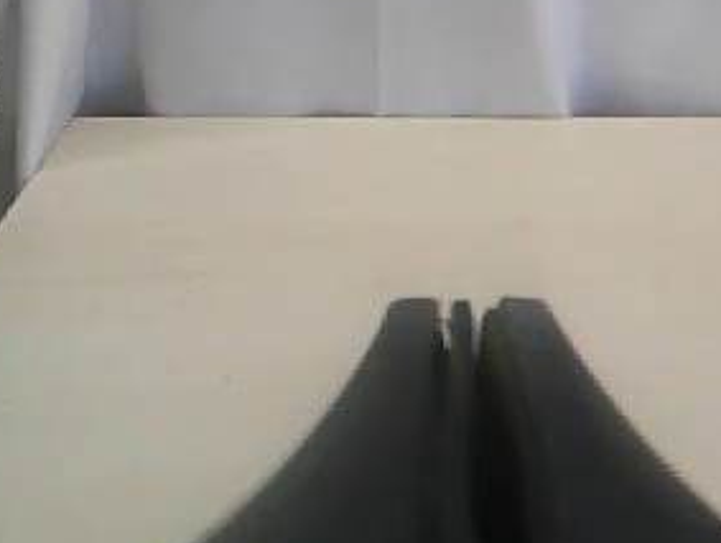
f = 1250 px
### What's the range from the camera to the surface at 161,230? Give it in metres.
0.613 metres.

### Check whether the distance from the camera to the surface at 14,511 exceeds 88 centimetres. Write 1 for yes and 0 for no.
0

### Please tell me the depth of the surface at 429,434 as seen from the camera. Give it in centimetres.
9.4 centimetres.

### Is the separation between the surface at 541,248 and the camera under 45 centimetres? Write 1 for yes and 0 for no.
0

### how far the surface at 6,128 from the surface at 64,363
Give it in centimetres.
22.8 centimetres.

